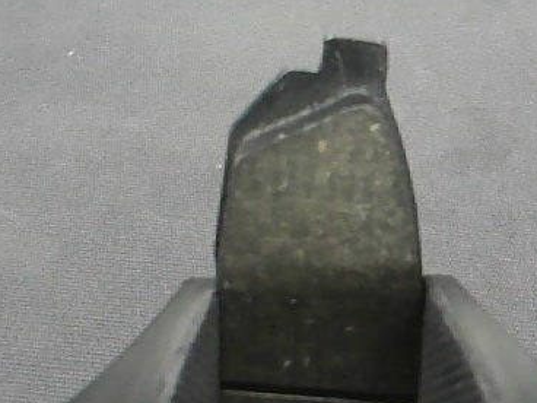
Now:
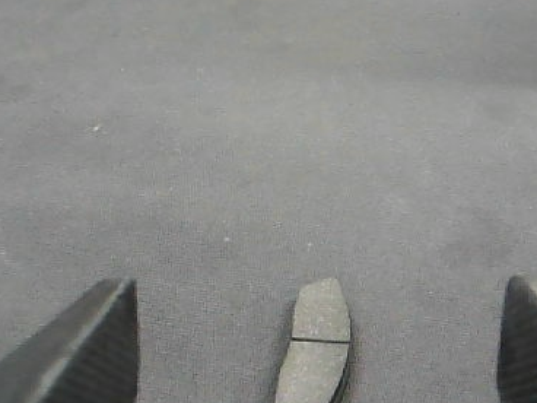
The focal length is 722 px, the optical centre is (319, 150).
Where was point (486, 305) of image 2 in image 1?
[487, 214]
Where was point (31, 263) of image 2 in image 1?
[23, 209]
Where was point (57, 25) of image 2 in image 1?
out of view
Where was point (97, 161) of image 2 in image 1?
[76, 90]
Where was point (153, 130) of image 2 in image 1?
[131, 50]
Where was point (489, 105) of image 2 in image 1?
out of view
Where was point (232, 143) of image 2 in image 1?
[215, 58]
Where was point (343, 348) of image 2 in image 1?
hidden
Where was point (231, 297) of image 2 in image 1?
hidden
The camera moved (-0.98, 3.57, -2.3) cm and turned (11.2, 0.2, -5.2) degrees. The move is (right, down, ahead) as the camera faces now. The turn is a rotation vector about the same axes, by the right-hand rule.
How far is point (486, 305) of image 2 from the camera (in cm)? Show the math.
In image 1: (487, 214)
Lens distortion: small
Corrected for the turn = (487, 214) rotated by (-11.2, -0.2, 5.2) degrees = (478, 376)
Disparity in y = 376 - 305 = 71 px
Pixels from centre = 376 - 150 = 226 px
Depth = (focal length * move down - pixels from centre * move ahead) / disparity = (722 * 3.57 - 226 * (-2.3)) / 71 = (2577.54 - (-519.8)) / 71 = 3097.34 / 71 = 43.6 cm
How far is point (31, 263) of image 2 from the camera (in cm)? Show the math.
In image 1: (23, 209)
Lens distortion: small
Corrected for the turn = (23, 209) rotated by (-11.2, -0.2, 5.2) degrees = (0, 327)
Disparity in y = 327 - 263 = 64 px
Pixels from centre = 327 - 150 = 177 px
Depth = (focal length * move down - pixels from centre * move ahead) / disparity = (722 * 3.57 - 177 * (-2.3)) / 64 = (2577.54 - (-407.1)) / 64 = 2984.64 / 64 = 46.6 cm
